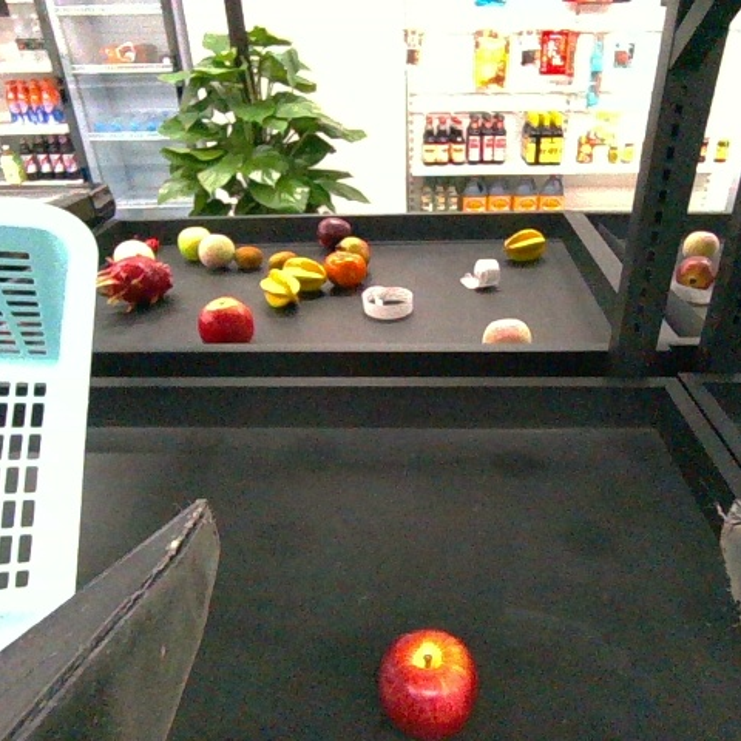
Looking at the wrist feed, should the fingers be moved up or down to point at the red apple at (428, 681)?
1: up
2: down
2: down
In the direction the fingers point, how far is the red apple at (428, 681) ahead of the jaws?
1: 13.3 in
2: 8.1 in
2: 8.1 in
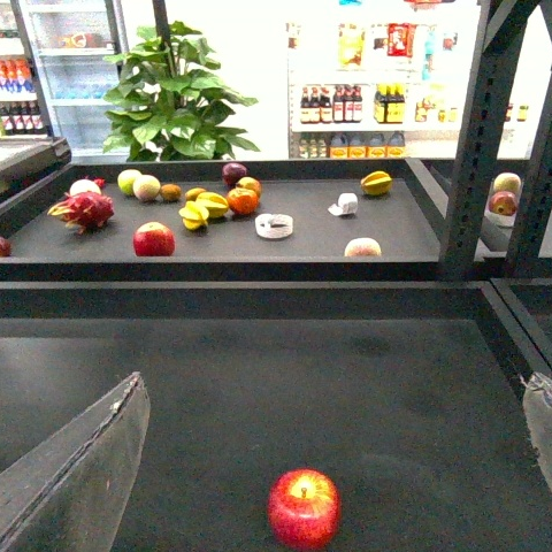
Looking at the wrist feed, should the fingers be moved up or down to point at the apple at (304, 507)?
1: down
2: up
1: down
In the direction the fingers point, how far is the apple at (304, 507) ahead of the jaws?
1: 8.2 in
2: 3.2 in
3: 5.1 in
1: 8.2 in
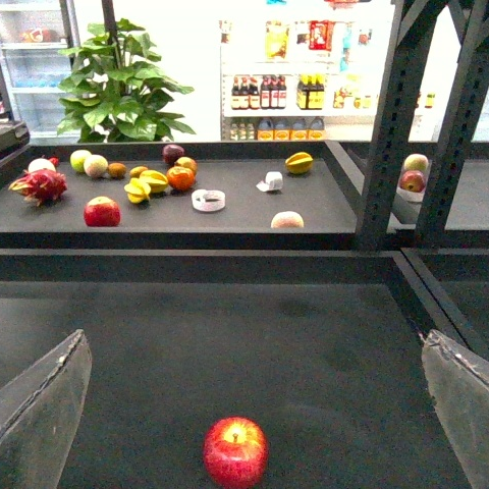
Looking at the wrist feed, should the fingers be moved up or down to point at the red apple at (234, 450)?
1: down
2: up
1: down
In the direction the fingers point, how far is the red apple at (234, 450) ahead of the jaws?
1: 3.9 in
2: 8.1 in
2: 8.1 in
